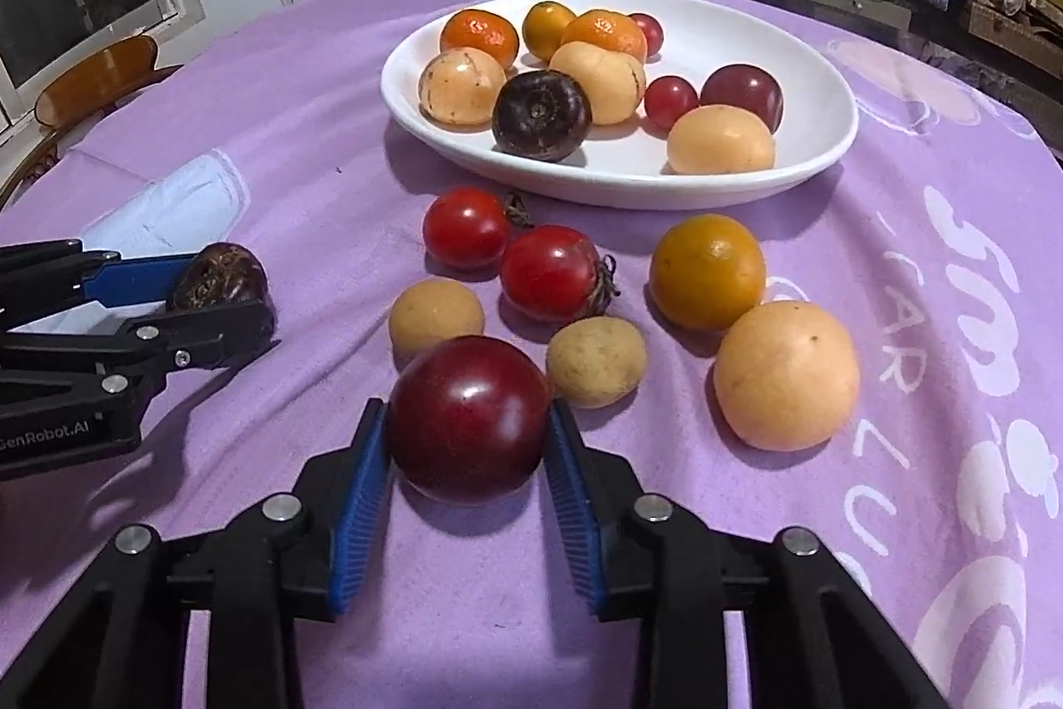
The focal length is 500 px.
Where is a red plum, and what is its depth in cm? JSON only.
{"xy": [469, 418], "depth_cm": 10.3}
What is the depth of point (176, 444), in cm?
15.1
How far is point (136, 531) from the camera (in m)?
0.064
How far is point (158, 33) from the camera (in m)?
1.083
